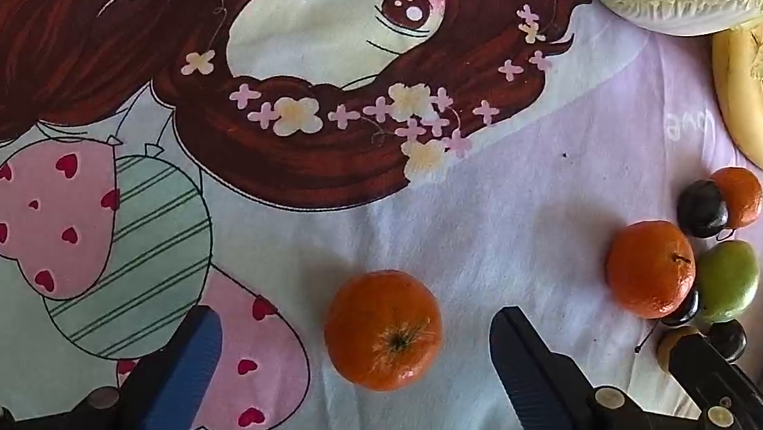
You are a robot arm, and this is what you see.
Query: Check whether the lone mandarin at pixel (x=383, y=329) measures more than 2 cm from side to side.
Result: yes
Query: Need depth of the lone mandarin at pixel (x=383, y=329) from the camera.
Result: approx. 11.6 cm
